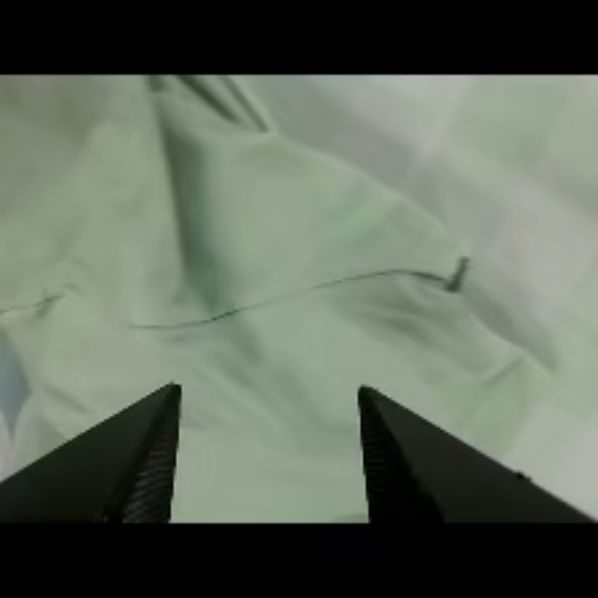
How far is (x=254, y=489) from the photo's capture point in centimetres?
30.0

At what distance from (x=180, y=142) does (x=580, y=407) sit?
0.21 m

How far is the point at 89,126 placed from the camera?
0.881 ft

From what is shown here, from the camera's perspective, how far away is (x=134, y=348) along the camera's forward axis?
0.952 ft

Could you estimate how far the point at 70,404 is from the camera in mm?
292

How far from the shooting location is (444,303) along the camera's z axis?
287mm

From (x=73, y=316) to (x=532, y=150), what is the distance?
213 mm

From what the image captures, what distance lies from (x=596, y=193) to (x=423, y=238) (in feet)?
0.25

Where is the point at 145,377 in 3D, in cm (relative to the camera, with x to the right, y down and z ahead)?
(-6.1, 3.1, 29.2)

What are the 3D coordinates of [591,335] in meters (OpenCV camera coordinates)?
(0.139, 0.011, 0.286)

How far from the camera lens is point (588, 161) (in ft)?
0.90

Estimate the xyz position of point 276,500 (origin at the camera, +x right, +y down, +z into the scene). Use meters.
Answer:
(-0.001, 0.090, 0.300)

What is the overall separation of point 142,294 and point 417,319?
12.4cm

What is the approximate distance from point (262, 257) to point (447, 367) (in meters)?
0.10

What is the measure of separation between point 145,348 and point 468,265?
149mm

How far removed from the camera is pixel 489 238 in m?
0.28

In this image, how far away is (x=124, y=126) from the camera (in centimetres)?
26.9

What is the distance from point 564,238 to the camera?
0.28 meters
